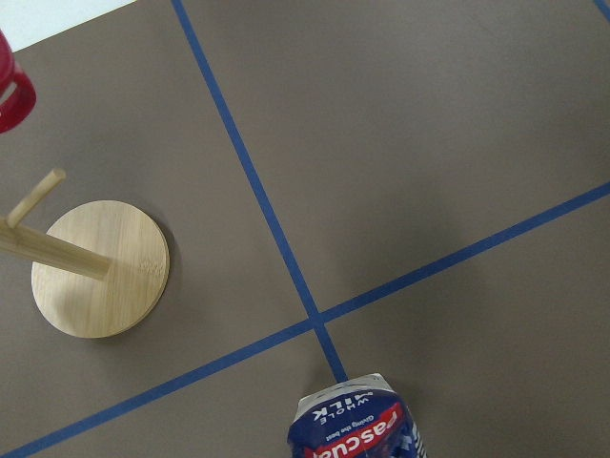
Q1. The point at [100, 300] is how far from the camera in centimeters?
A1. approximately 40.0 cm

Q2. What depth does the camera see the point at [466, 325] at in centimeters?
A2. approximately 38.3 cm

Q3. What distance is the point at [357, 294] from the camera at in centimeters?
A3. approximately 39.6 cm

Q4. Guess how far the point at [360, 364] is from the lens. Measure in centimeters.
A4. approximately 38.1 cm

Q5. Estimate the distance between the camera and the point at [111, 52]. Measure in centimeters.
A5. approximately 47.9 cm

Q6. What's the distance to the point at [324, 191] from the camera position in centimeters?
A6. approximately 42.2 cm

Q7. In this picture, how far from the camera is the point at [239, 151] in centimeters?
A7. approximately 43.9 cm

